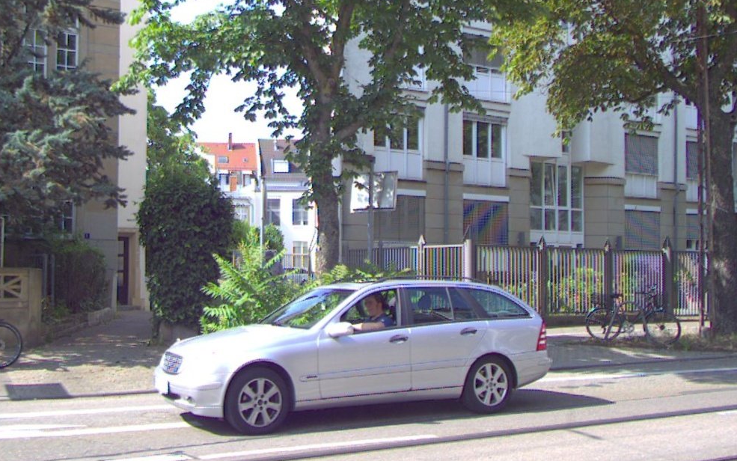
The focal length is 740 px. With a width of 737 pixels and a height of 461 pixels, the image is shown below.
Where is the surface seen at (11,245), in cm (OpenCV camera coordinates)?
(-925, 35, 1791)

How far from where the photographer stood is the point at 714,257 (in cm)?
1757

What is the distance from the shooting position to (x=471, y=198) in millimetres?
27228

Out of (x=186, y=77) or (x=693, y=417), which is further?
(x=186, y=77)

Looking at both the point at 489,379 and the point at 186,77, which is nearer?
the point at 489,379

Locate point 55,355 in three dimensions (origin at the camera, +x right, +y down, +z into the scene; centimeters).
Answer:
(-521, 200, 1162)

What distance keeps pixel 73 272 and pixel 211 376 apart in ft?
39.0

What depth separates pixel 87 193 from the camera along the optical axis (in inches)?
479

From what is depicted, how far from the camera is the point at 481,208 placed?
27.4 m

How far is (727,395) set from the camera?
9.36 m

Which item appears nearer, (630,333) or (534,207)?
(630,333)

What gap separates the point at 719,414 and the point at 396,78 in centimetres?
667

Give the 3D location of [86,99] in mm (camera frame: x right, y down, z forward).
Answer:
(-5112, -2316, 12800)

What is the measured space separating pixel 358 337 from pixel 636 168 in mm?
27531

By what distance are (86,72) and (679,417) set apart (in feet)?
34.7

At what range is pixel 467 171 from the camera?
2738 cm

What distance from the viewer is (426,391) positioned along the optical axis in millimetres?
7923

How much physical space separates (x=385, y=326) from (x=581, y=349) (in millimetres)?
8353

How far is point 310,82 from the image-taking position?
1293 cm

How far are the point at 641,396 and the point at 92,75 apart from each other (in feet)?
34.7

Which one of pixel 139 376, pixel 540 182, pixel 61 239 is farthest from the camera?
pixel 540 182

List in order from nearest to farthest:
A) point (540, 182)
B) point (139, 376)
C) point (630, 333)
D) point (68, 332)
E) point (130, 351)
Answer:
point (139, 376), point (130, 351), point (68, 332), point (630, 333), point (540, 182)

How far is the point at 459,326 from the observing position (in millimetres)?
8140
